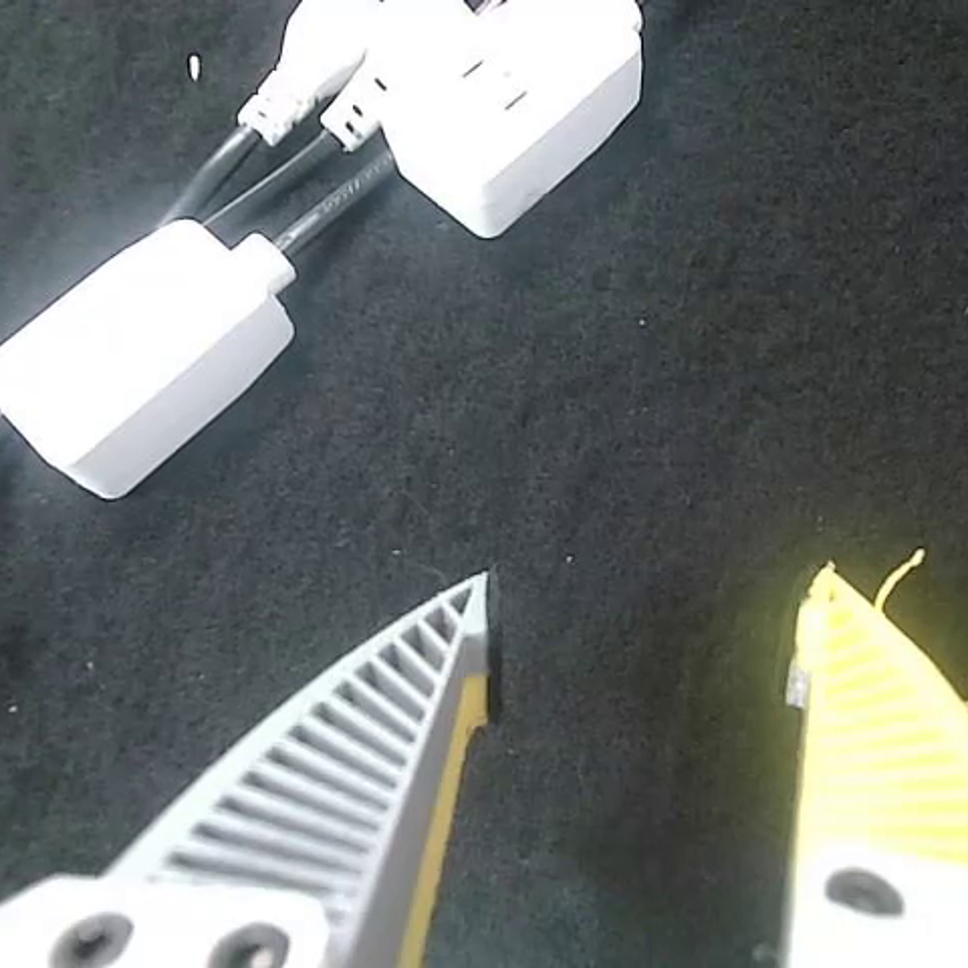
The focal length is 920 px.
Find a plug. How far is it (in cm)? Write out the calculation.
Location: (170, 331)
Opposite edges: (33, 446), (269, 242)
Span in the image = √((269 − 33)² + (446 − 242)²) = 312 px
Real span ≈ 5.8 cm
Distance = focal length × real span / span in the image = 920 × 5.8 / 312 = 17.1 cm
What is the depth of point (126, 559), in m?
0.175
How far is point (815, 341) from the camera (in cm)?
17.5
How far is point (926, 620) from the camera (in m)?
0.156
